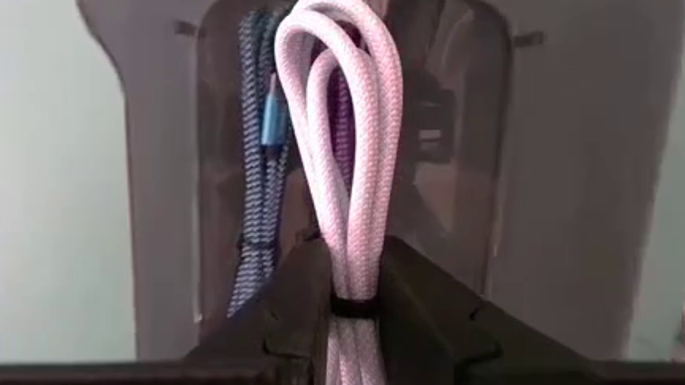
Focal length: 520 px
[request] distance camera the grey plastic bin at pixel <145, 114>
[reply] 19.3 centimeters
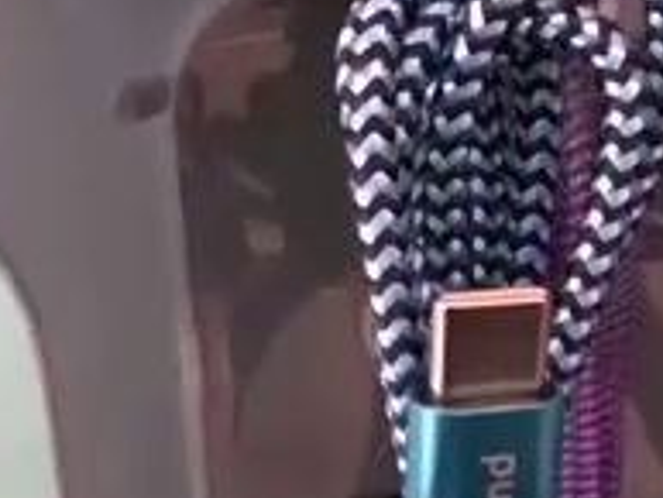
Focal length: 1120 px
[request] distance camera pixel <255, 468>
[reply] 18.1 centimeters
